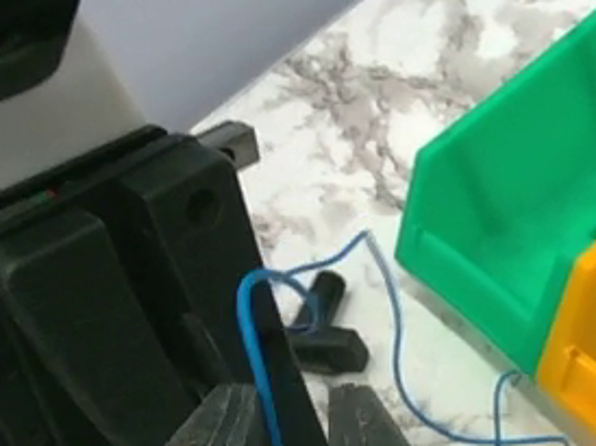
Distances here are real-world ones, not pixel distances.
Q1. Give me the direct distance from the spot at pixel (316, 368) to the spot at pixel (264, 175).
A1. 200 mm

Q2. Need depth of the spot at pixel (344, 64) from the camera.
A2. 689 mm

Q3. Would you say the spot at pixel (316, 368) is behind the spot at pixel (353, 96), depth-wise, from the camera's view? True or false?
A3. False

